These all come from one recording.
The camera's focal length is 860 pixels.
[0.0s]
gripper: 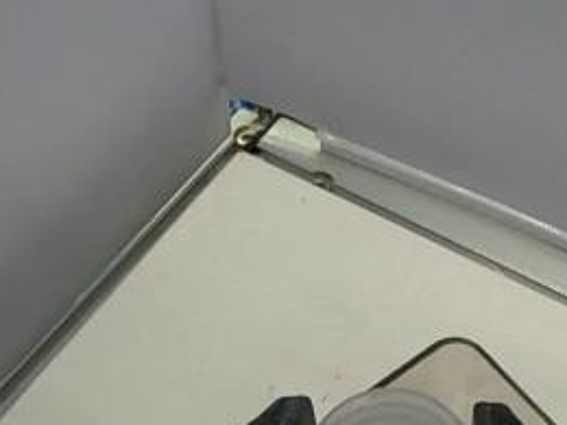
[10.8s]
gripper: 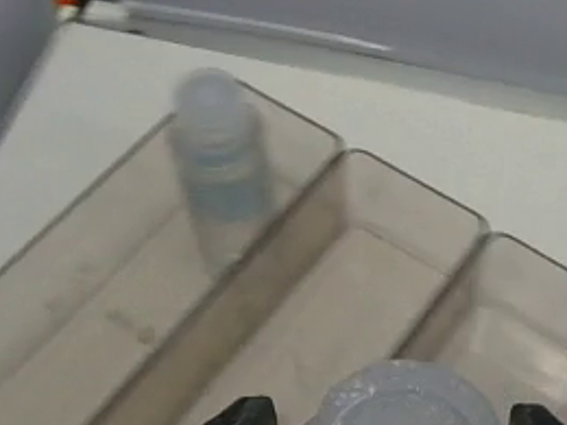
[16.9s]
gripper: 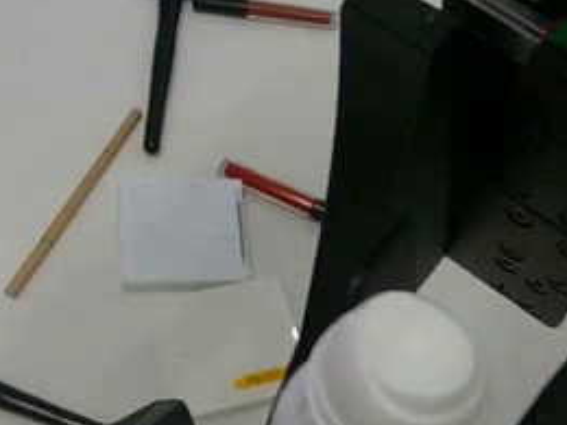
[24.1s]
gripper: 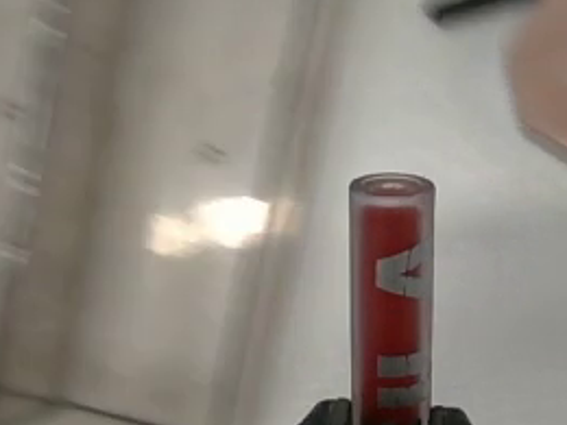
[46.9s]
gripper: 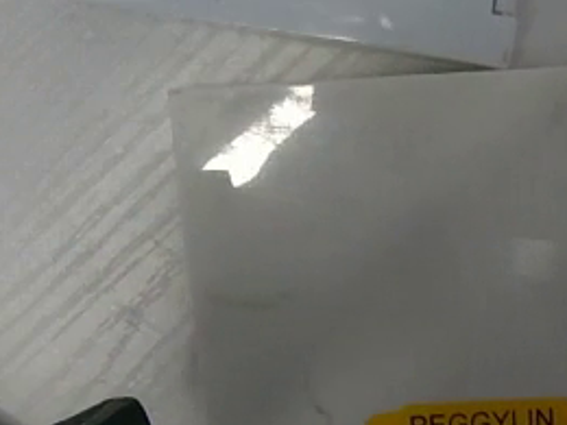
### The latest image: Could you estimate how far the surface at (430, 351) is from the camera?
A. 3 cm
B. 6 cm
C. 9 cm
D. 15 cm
D

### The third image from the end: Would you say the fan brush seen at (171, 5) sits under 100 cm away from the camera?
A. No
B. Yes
B

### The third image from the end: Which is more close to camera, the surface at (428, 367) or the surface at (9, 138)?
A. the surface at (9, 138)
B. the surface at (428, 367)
B

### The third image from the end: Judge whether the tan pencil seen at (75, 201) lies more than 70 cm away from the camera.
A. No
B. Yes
A

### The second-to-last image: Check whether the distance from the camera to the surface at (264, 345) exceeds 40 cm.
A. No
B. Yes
A

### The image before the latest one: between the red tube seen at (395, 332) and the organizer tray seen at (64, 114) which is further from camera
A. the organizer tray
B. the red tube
A

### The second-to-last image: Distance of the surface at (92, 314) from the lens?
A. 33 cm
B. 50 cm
A

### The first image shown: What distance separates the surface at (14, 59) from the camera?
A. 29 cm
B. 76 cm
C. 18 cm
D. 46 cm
A

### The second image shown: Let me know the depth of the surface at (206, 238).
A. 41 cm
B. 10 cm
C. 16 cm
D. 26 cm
A

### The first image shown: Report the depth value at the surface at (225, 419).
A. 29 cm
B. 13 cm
A

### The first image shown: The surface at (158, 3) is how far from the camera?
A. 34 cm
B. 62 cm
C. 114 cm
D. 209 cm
A

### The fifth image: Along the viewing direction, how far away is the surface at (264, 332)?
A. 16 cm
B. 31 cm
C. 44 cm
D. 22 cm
A

